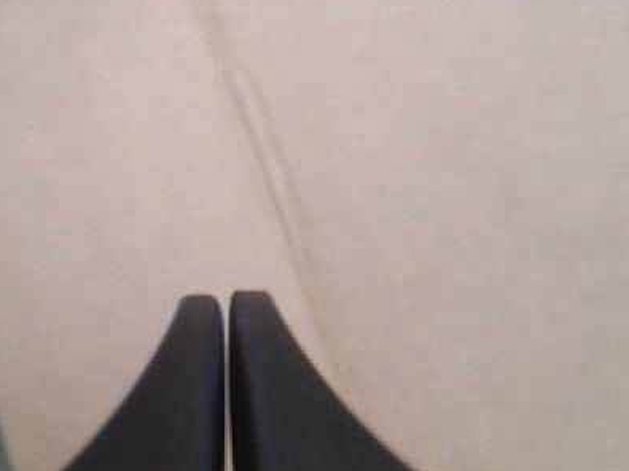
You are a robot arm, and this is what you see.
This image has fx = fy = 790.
Give me the side offset to the board at [432, 121], measured from the fingertips.
a) right 7 cm
b) left 7 cm
a) right 7 cm
Along the approach axis, how far is the board at [432, 121] ahead of the jaws?
a) 9 cm
b) 15 cm
b) 15 cm
